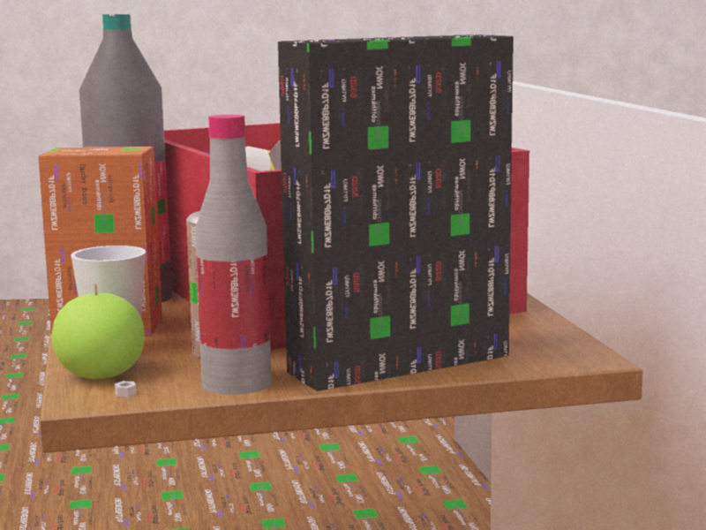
1. Tell me the distance from the viewpoint to the box at 99,216. Reply in plain English.
The z-distance from the camera to the box at 99,216 is 116 cm.
2. Tell me the distance from the viewpoint to the bottle at 232,269. Reply in plain English.
The z-distance from the camera to the bottle at 232,269 is 98 cm.
3. Tell me the distance from the viewpoint to the nut at 125,389. Reply in plain English.
The z-distance from the camera to the nut at 125,389 is 100 cm.
4. Tell me the distance from the viewpoint to point 439,26. Reply in plain English.
The z-distance from the camera to point 439,26 is 389 cm.
5. Tell me the distance from the viewpoint to point 609,247. Reply in plain English.
The z-distance from the camera to point 609,247 is 152 cm.
